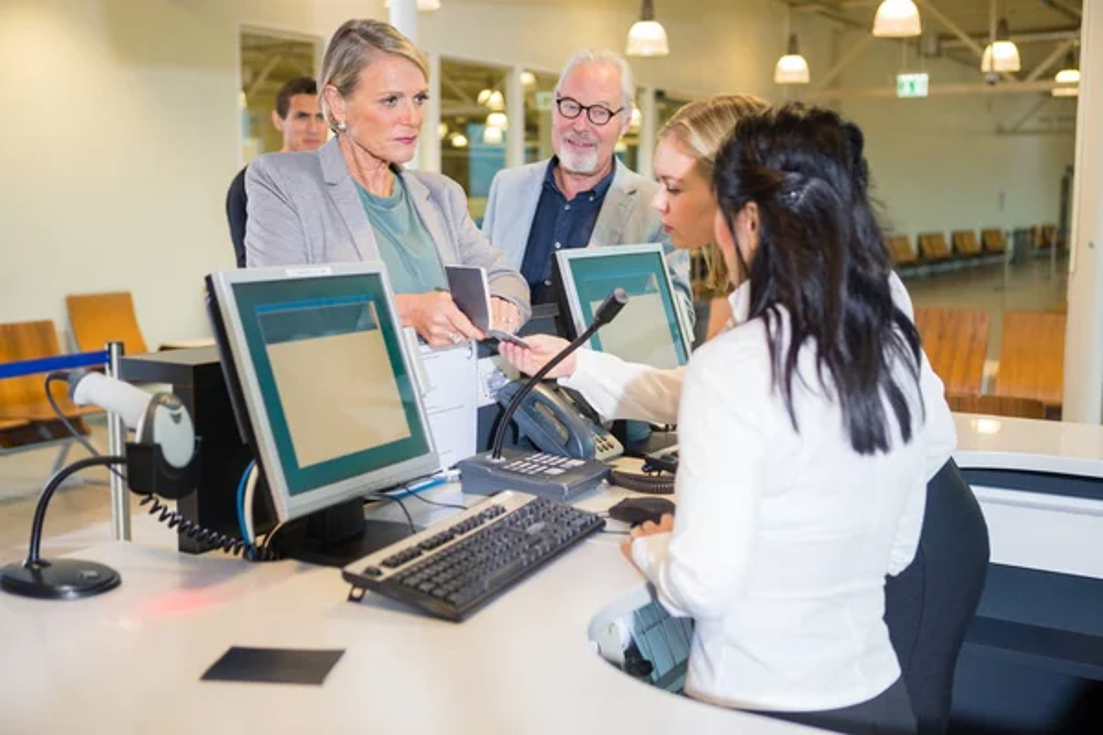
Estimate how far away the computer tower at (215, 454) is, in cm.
170.3
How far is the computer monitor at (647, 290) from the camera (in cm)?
244.5
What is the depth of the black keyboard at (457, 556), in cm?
159.8
